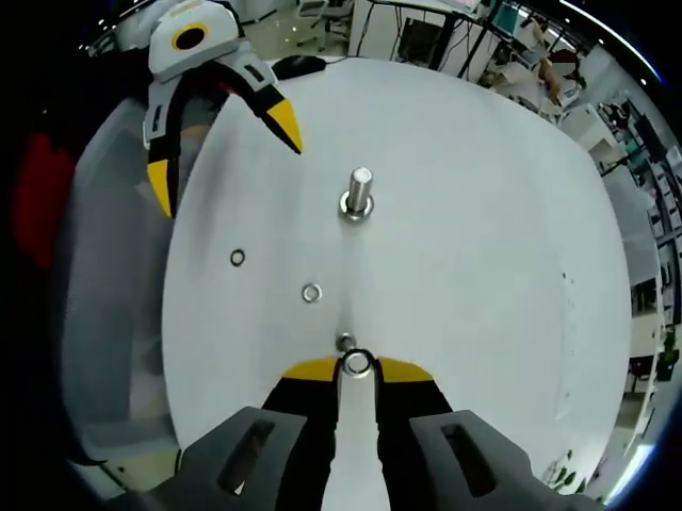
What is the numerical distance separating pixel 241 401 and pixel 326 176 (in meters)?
0.27

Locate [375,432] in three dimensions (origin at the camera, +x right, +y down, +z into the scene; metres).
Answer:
(0.028, 0.180, 0.186)

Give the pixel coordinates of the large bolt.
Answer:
[358, 192]

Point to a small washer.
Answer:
[357, 364]

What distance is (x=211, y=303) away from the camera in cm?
20.9

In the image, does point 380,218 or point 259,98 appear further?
point 380,218

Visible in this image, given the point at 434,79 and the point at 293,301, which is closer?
the point at 293,301

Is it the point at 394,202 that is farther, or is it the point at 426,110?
the point at 426,110

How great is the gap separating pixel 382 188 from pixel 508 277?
0.659 ft

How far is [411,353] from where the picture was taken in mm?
211

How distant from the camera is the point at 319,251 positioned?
231mm

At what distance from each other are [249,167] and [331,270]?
0.17m

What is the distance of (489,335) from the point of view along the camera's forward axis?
22.1 centimetres

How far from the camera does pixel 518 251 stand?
9.96 inches

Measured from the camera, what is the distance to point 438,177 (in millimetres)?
270

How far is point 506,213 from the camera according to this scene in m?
0.27

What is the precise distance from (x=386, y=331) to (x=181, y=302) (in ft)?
0.76

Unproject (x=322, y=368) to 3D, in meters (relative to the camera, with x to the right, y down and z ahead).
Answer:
(-0.012, 0.047, 0.090)

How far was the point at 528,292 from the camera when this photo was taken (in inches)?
9.42
